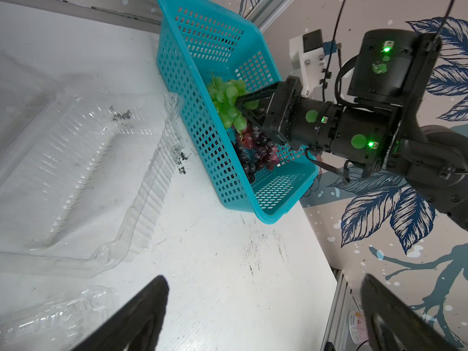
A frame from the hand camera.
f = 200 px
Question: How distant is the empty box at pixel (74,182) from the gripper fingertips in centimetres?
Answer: 24.8 cm.

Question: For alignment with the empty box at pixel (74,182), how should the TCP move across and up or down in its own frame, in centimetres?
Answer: Left by 21.1 cm, down by 2.1 cm.

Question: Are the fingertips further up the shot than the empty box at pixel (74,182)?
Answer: No.

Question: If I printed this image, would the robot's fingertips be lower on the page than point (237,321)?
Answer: No.

